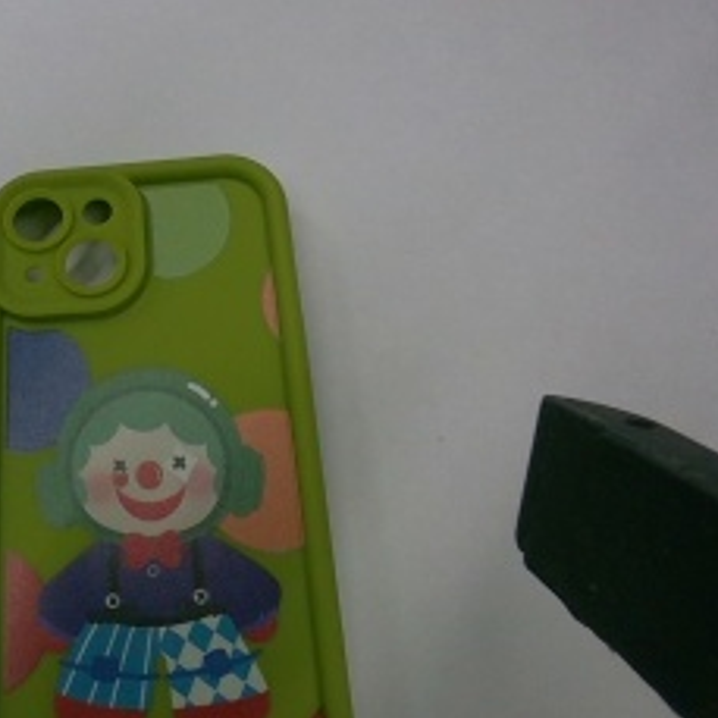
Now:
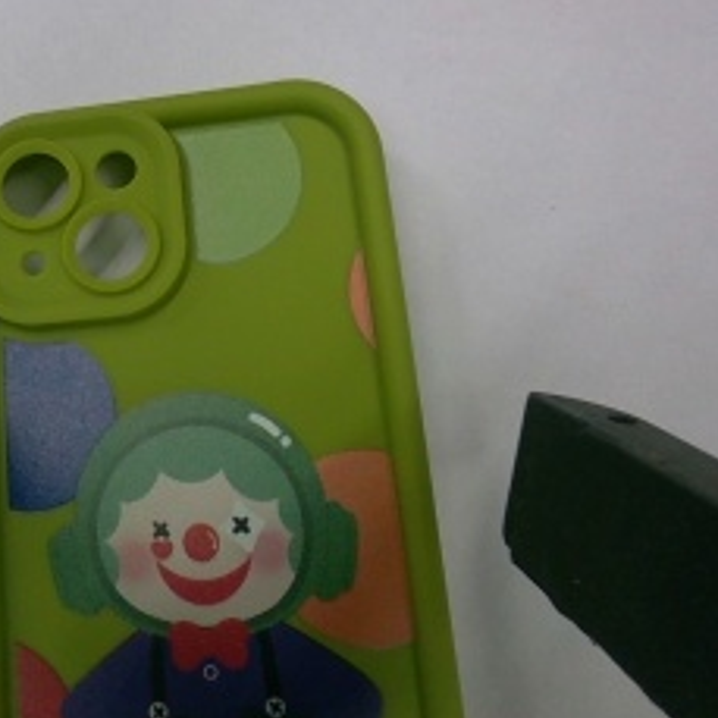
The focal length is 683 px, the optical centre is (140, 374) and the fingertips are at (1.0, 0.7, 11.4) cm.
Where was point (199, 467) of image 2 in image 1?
[150, 420]
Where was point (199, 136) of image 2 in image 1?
[158, 191]
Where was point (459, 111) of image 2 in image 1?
[347, 184]
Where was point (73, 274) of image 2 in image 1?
[63, 282]
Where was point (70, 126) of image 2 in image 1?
[65, 181]
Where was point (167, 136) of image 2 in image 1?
[135, 190]
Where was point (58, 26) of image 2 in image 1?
[59, 114]
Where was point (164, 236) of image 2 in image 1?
[130, 258]
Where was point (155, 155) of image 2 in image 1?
[126, 202]
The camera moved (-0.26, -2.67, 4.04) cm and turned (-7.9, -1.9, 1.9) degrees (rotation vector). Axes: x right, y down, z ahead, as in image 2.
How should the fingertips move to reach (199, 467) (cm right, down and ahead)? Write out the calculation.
Match in image 1: (150, 420)
Lens distortion: small
Without the rotation = (150, 420) rotated by (7.9, 1.9, -1.9) degrees = (173, 325)
Disparity in y = 325 − 467 = -142 px
Pixels from centre = 325 − 374 = -49 px
Depth = (focal length × move down − pixels from centre × move ahead) ÷ disparity = (683 × (-2.67) − (-49) × 4.04) ÷ (-142) = (-1823.61 − (-197.96)) ÷ (-142) = -1625.65 ÷ (-142) = 11.4 cm
Right of the camera = (x − centre x) × depth ÷ focal length = (199 − 140) × 11.4 ÷ 683 = 1.0 cm
Down from the camera = (y − centre y) × depth ÷ focal length = (467 − 374) × 11.4 ÷ 683 = 1.6 cm
Offset = (right, down, depth) − fingertips = (1.0, 1.6, 11.4) − (1.0, 0.7, 11.4) = (0.0, 0.9, 0.0) cm
If I closed now, would that point be between the fingertips? yes
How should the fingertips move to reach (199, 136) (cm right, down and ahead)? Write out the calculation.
Match in image 1: (158, 191)
Lens distortion: small
Without the rotation = (158, 191) rotated by (7.9, 1.9, -1.9) degrees = (174, 84)
Disparity in y = 84 − 136 = -52 px
Pixels from centre = 84 − 374 = -290 px
Depth = (focal length × move down − pixels from centre × move ahead) ÷ disparity = (683 × (-2.67) − (-290) × 4.04) ÷ (-52) = (-1823.61 − (-1171.6)) ÷ (-52) = -652.01 ÷ (-52) = 12.5 cm
Right of the camera = (x − centre x) × depth ÷ focal length = (199 − 140) × 12.5 ÷ 683 = 1.1 cm
Down from the camera = (y − centre y) × depth ÷ focal length = (136 − 374) × 12.5 ÷ 683 = -4.4 cm
Offset = (right, down, depth) − fingertips = (1.1, -4.4, 12.5) − (1.0, 0.7, 11.4) = (0.1, -5.1, 1.1) cm
If I closed now, would that point be between the fingertips? no
